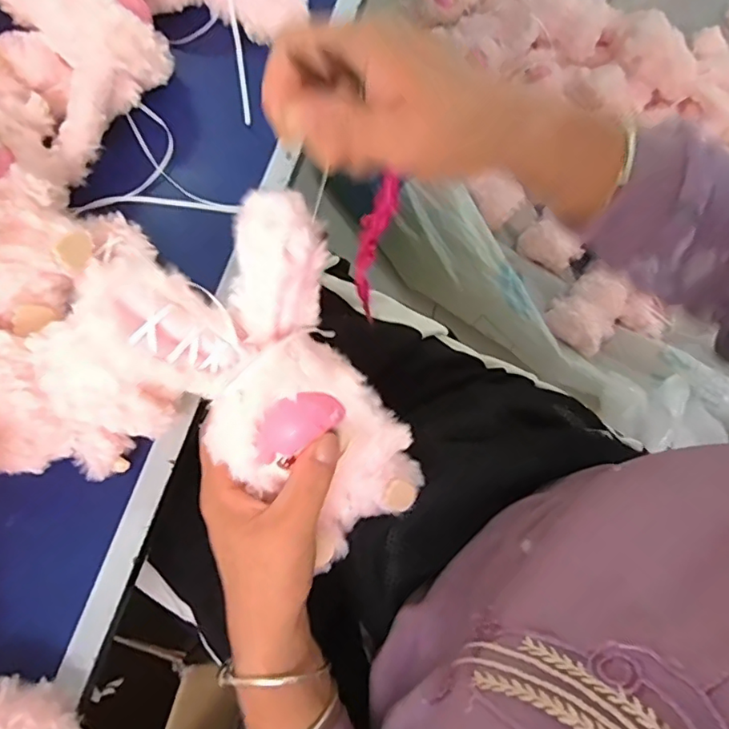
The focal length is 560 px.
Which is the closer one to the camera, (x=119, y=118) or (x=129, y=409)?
(x=129, y=409)

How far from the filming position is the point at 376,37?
9.50 inches

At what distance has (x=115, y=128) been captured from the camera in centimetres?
43.0

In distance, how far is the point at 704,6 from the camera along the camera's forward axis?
1.060 m

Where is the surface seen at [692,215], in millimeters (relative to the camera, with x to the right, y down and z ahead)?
(184, -84, 312)

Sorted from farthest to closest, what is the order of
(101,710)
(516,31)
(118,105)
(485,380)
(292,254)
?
(516,31) → (101,710) → (485,380) → (118,105) → (292,254)

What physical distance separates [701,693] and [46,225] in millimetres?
412

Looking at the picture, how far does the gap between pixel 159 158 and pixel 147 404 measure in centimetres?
21.3

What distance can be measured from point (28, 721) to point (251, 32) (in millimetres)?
500

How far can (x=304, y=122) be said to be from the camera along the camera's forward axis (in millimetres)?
260

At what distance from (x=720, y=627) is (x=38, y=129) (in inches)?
19.19

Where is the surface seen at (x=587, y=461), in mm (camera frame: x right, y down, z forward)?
(152, 66, 379)

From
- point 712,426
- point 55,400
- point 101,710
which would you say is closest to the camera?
point 55,400

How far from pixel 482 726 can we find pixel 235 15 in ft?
1.668

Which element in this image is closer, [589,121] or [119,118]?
[589,121]

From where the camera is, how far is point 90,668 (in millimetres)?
341

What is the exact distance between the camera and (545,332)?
2.895 feet

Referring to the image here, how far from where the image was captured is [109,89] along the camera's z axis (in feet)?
1.311

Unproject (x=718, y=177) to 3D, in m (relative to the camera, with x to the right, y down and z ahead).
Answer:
(0.205, -0.108, 0.322)

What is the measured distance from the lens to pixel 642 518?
0.265m

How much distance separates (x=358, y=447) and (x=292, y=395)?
62 millimetres

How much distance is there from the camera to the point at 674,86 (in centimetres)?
95.7

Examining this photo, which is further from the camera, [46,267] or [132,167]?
[132,167]
